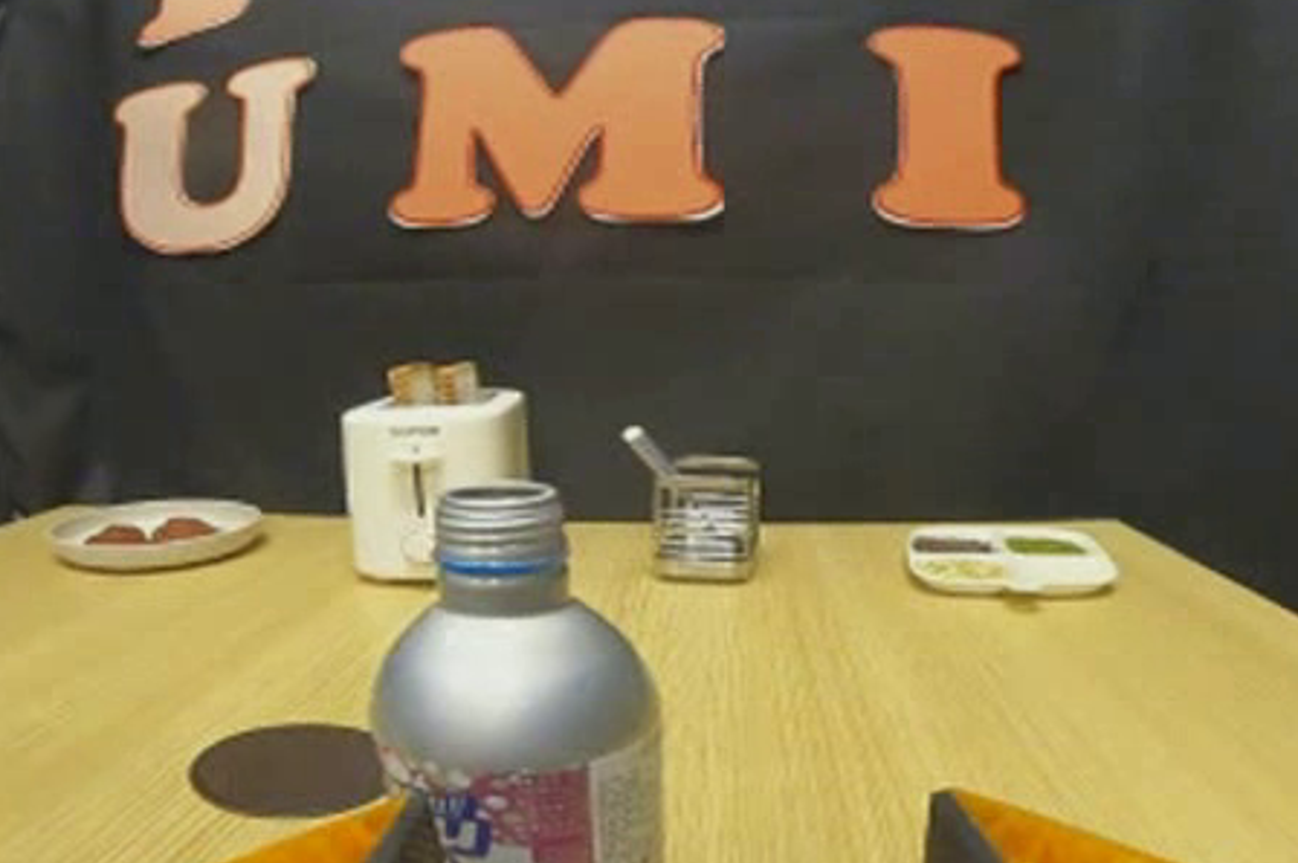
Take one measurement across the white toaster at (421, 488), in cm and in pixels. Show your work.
True size ≈ 14.8 cm
Edge pixels: (349, 496), (528, 477)
Apparent size = sqrt((528 - 349)^2 + (496 - 477)^2) = 180 px
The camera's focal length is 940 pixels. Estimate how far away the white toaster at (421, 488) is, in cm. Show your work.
Distance = focal length * true size / apparent size = 940 * 14.8 / 180 = 77.3 cm
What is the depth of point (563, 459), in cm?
98.6
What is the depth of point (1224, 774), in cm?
33.1
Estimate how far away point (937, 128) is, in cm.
88.2
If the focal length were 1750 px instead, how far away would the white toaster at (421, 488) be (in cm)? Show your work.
Distance = focal length * true size / apparent size = 1750 * 14.8 / 180 = 143.9 cm
